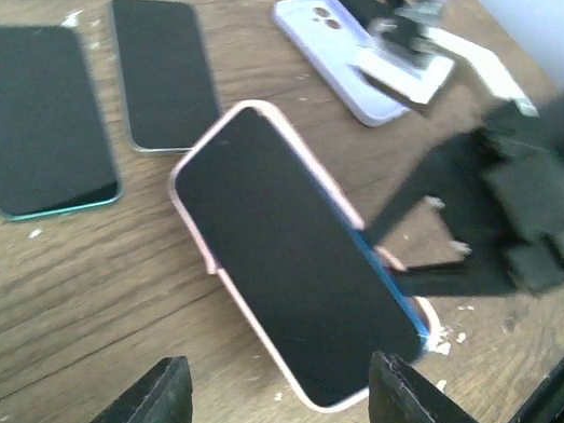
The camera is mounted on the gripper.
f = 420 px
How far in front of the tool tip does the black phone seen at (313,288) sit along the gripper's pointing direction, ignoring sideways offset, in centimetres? 9.9 centimetres.
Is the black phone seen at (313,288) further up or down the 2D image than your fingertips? Up.
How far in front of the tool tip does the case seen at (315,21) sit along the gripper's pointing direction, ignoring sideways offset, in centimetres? 38.7 centimetres.
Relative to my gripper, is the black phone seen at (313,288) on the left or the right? Right.
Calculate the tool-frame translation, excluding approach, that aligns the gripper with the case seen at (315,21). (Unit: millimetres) Right: 36 millimetres; up: 81 millimetres.
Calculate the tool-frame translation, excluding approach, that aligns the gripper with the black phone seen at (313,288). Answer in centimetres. Right: 1.6 centimetres; down: 4.0 centimetres.
